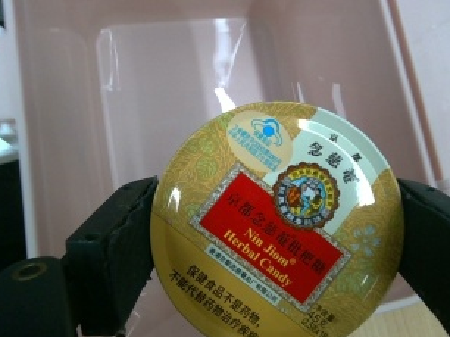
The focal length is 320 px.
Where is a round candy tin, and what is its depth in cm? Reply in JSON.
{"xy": [277, 225], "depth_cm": 8.0}
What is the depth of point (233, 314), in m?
0.081
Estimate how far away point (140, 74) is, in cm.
24.1
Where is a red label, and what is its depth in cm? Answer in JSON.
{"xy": [291, 253], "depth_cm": 8.1}
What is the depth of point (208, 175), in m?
0.080
